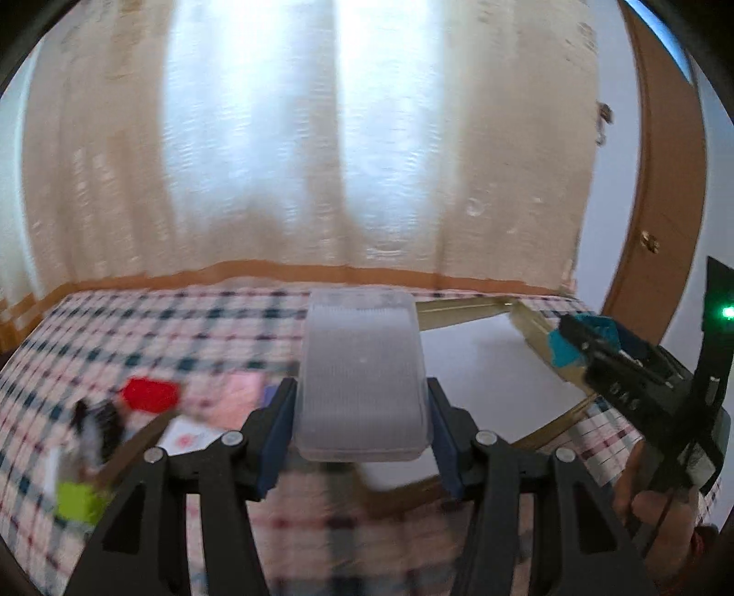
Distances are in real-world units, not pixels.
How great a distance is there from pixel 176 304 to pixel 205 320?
0.083 metres

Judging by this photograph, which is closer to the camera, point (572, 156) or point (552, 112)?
point (552, 112)

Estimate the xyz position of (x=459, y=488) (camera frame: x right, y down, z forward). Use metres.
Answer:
(0.027, 0.048, 0.062)

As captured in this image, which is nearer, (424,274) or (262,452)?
(262,452)

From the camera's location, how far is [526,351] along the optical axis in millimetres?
327

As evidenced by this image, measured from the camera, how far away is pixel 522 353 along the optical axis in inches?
12.76

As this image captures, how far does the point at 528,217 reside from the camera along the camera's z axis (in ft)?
1.307

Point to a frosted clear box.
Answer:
(363, 372)

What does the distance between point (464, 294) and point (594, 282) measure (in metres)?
0.488

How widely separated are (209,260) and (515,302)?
0.480 m

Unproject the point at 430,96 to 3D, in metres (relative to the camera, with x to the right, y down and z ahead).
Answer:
(0.095, -0.293, 0.285)

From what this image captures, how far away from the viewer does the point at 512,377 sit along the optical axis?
28.6 cm

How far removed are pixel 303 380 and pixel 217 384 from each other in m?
0.199

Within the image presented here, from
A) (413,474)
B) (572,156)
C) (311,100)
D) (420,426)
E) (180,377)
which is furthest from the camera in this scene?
(572,156)

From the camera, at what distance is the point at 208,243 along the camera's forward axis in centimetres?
39.5

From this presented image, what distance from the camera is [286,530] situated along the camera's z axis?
0.146 meters

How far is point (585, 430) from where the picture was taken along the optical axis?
219 mm

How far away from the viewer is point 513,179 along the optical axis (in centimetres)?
36.2
